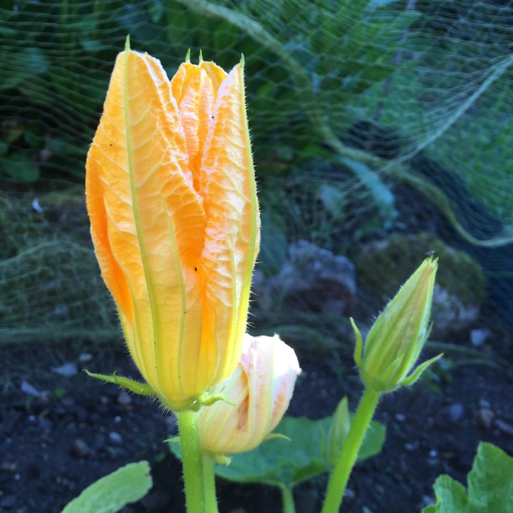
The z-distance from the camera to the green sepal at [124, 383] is 26.4 cm.
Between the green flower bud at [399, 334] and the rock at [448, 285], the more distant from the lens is the rock.
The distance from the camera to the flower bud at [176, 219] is 24.3 cm.
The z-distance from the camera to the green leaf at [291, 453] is 45.4 cm.
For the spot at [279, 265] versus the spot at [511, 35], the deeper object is the spot at [279, 265].
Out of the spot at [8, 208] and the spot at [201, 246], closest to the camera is the spot at [201, 246].
